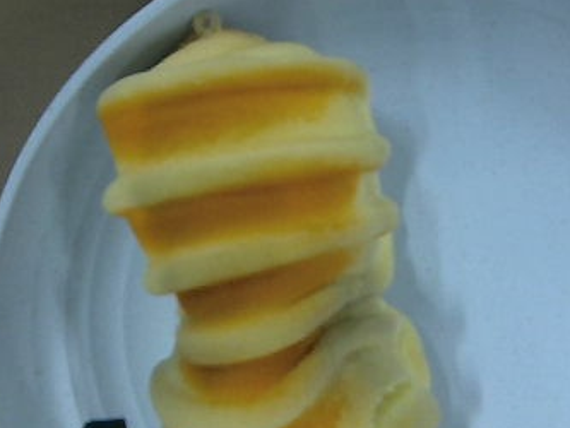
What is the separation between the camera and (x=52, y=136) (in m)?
0.175

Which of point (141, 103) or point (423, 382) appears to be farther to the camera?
point (423, 382)

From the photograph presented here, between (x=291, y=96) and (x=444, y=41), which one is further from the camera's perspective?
(x=444, y=41)

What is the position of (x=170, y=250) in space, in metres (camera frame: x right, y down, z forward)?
(-0.023, 0.007, 0.158)

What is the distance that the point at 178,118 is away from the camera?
0.511 feet

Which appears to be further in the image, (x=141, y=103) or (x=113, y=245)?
(x=113, y=245)

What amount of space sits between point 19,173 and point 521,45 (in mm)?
118

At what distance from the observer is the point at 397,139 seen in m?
0.193

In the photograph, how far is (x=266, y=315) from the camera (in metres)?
0.158

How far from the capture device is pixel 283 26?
18.3cm

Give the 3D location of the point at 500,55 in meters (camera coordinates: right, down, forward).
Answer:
(0.051, -0.038, 0.185)

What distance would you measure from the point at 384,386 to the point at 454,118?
0.065m

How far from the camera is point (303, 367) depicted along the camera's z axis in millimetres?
163

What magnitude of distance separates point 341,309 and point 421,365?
0.034 m

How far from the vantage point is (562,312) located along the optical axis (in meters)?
0.200

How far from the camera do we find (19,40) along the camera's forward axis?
199 mm

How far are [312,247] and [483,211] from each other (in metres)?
0.058

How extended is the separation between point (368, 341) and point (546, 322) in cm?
5.8

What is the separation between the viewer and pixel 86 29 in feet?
0.645

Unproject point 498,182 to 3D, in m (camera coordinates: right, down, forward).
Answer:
(0.052, -0.008, 0.193)
